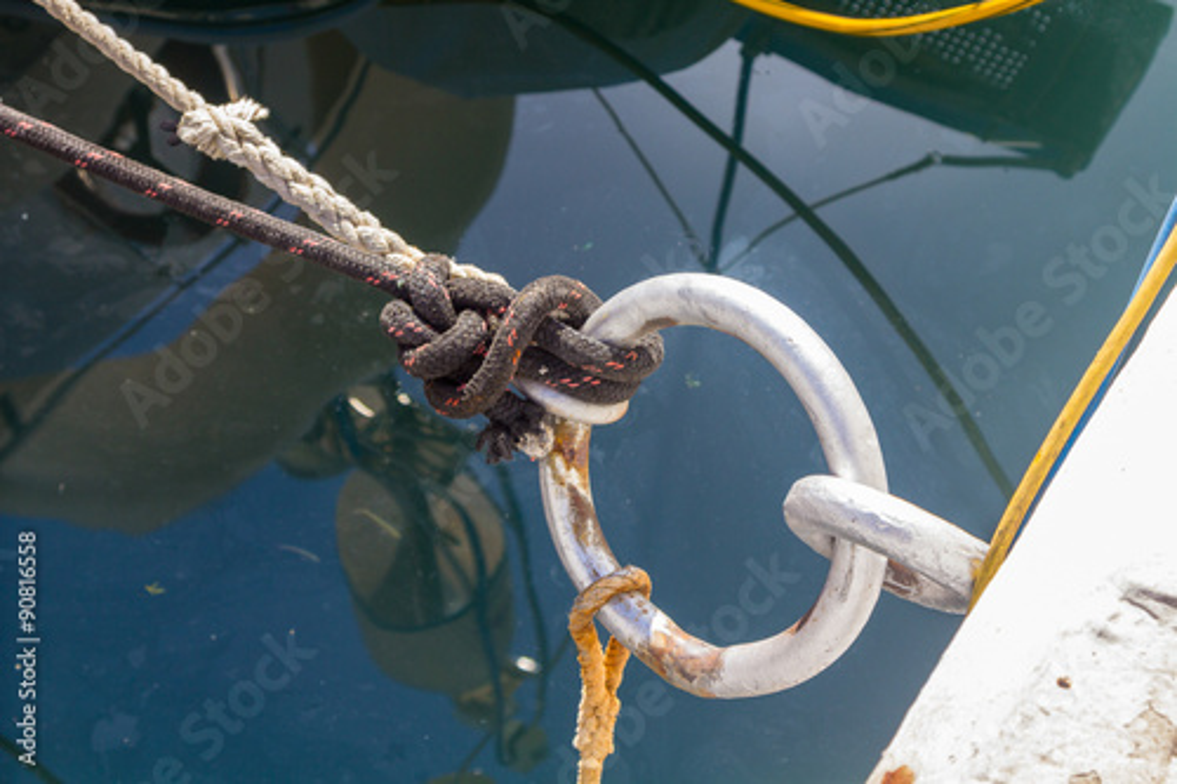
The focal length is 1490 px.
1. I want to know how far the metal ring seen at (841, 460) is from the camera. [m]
Depth: 0.598 meters.
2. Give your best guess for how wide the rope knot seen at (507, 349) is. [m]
Probably around 0.091 meters.
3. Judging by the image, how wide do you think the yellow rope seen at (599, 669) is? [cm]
About 2.0 centimeters across.
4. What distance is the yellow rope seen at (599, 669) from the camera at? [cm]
That's 74.1 centimeters.
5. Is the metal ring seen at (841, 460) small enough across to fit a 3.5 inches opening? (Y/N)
N
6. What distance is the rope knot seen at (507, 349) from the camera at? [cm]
It's 71.0 centimeters away.
